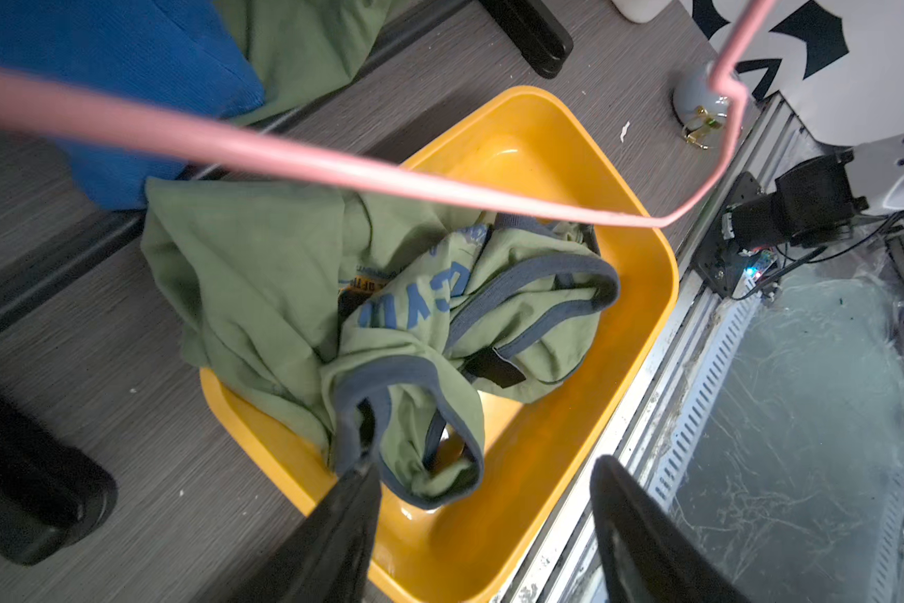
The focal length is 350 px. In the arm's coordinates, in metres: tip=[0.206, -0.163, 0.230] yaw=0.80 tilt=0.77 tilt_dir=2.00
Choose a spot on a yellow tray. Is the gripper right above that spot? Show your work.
Yellow tray: pixel (447, 554)
Going straight down, the gripper lands at: (403, 413)
Gap right in the image ~ 0.041 m
Gap up in the image ~ -0.098 m
Image right, in the arm's axes = (cos(yaw), sin(yaw)) = (cos(0.80), sin(0.80)) = (0.697, 0.717)
Image up, in the arm's axes = (-sin(yaw), cos(yaw)) = (-0.717, 0.697)
Move = gap right * image right + gap up * image up = 0.041 * (0.697, 0.717) + (-0.098) * (-0.717, 0.697) = (0.099, -0.039) m
New position = tip + move = (0.206, -0.163) + (0.099, -0.039) = (0.305, -0.202) m
Distance to move = sqrt(0.099**2 + (-0.039)**2) = 0.106 m
Lined up (within 0.02 m)? 0.106 >= 0.02, so no
